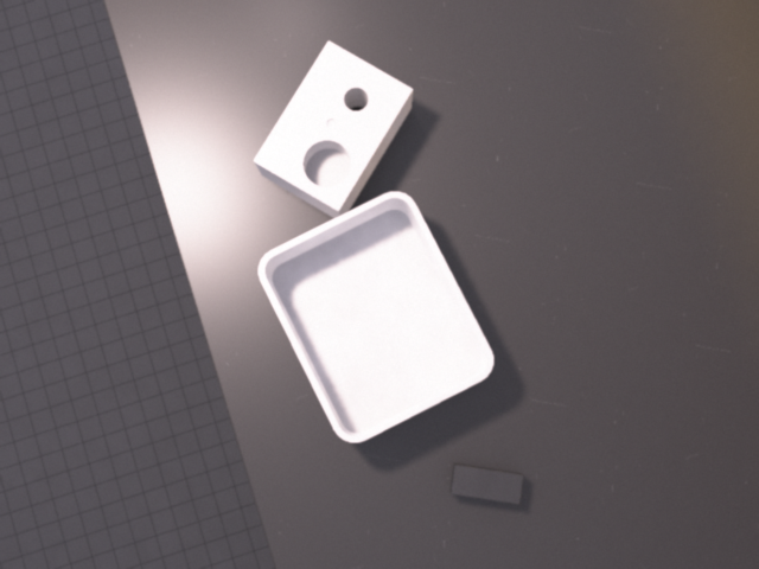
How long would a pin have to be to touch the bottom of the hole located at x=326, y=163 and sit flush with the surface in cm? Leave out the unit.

3

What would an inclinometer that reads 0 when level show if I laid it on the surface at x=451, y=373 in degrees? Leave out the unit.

0

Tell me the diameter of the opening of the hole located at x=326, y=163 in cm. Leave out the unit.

5

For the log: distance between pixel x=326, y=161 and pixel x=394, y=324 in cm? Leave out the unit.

18

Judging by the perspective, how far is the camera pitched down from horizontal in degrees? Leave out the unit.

83

